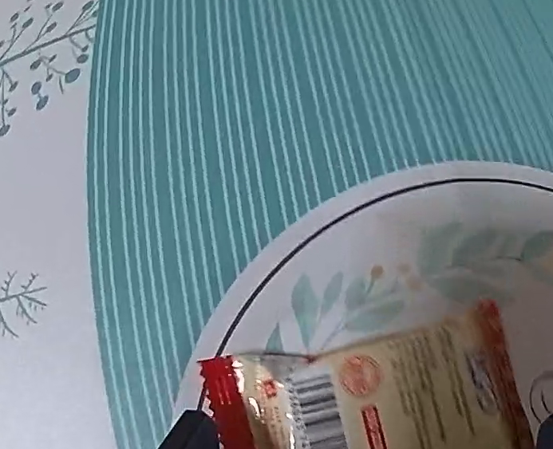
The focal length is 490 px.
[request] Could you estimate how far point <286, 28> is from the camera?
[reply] Approximately 173 mm.
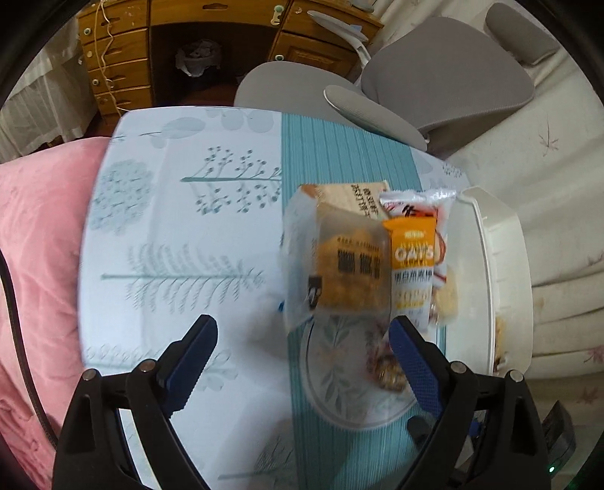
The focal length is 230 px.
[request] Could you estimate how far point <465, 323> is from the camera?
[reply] Approximately 239 mm.
